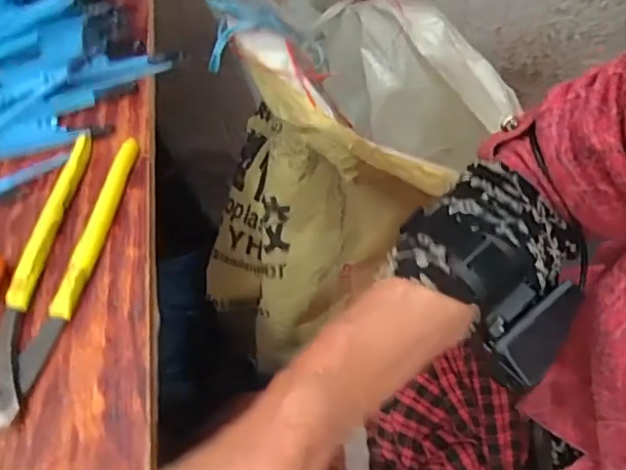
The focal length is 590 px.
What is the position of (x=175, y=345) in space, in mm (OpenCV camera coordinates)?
(-219, 176, 975)

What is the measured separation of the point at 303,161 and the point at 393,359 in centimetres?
38.3

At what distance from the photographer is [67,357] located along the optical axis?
38.4cm

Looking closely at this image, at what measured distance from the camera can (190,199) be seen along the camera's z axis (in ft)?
3.923

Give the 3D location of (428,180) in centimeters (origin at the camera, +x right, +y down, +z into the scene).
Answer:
(10.7, -5.0, 53.3)

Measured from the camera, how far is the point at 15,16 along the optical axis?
45.4 centimetres

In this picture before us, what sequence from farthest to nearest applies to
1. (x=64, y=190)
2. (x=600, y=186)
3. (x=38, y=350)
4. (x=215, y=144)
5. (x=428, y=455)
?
(x=215, y=144) → (x=428, y=455) → (x=64, y=190) → (x=38, y=350) → (x=600, y=186)

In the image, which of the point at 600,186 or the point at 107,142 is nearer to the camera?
the point at 600,186

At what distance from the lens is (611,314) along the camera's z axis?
328mm

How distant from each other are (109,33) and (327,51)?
12.93 inches

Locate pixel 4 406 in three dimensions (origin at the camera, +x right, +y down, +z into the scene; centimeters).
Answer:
(-17.9, 9.9, 36.0)

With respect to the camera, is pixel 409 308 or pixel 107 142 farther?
pixel 107 142

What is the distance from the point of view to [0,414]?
1.173 ft

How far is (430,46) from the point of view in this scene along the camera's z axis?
1.929 feet

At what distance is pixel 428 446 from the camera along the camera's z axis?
0.505 meters

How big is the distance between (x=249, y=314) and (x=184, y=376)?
0.142 metres

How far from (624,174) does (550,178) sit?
52 millimetres

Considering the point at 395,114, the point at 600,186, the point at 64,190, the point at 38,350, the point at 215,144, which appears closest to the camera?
the point at 600,186

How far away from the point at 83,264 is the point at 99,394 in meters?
0.086

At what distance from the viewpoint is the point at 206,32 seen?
33.39 inches

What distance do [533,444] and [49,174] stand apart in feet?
1.431

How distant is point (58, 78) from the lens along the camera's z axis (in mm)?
469

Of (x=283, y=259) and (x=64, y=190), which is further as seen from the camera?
(x=283, y=259)
